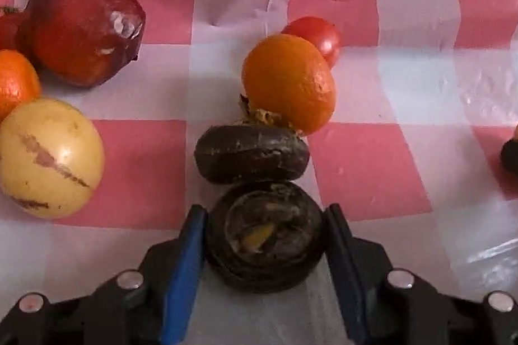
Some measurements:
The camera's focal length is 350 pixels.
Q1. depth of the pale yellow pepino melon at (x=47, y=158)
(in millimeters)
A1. 93 millimeters

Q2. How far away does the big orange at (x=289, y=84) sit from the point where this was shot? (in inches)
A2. 5.3 inches

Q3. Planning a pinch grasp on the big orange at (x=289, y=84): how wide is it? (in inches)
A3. 1.7 inches

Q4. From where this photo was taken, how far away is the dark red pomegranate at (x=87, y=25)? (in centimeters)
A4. 13.3 centimeters

